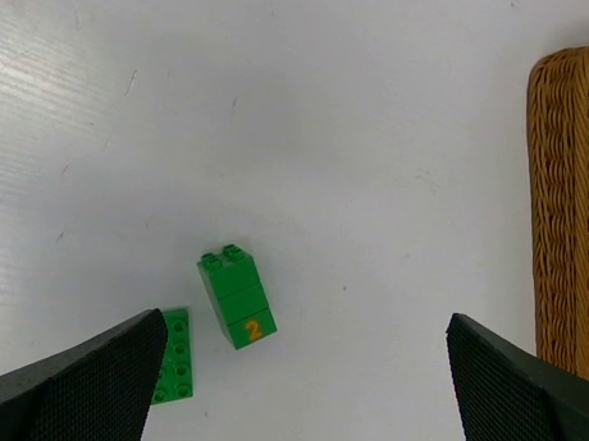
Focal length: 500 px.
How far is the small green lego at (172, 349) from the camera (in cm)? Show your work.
Physical size ≈ 6.3 cm
Endpoints: (172, 311), (172, 400)
Size in the image = 400 - 311 = 89 px
Distance = focal length * physical size / size in the image = 500 * 6.3 / 89 = 35.4 cm
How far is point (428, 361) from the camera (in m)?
0.459
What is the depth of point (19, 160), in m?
0.282
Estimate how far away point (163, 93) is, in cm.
30.9
